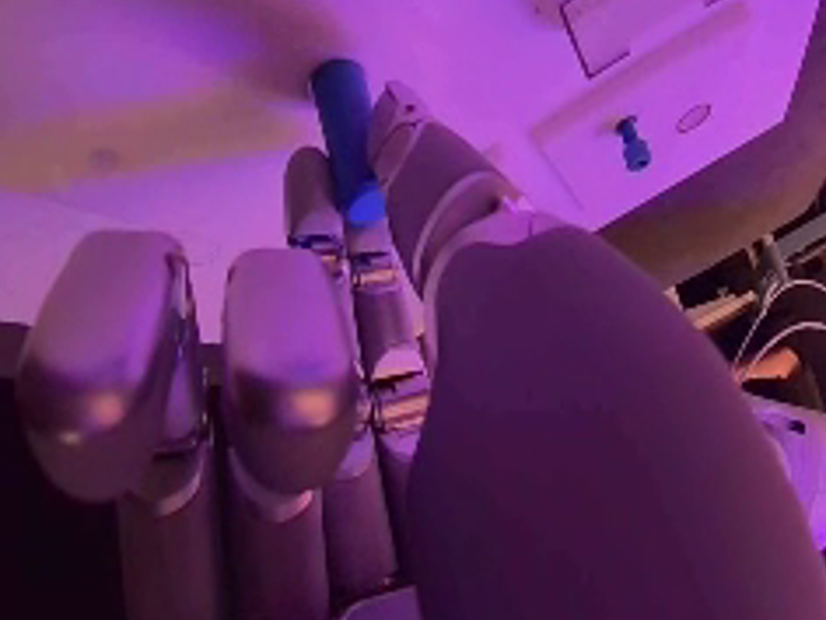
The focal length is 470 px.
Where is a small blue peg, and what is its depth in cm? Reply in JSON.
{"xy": [348, 117], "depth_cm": 12.2}
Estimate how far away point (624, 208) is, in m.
0.337
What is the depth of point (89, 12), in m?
0.085
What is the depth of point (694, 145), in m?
0.280
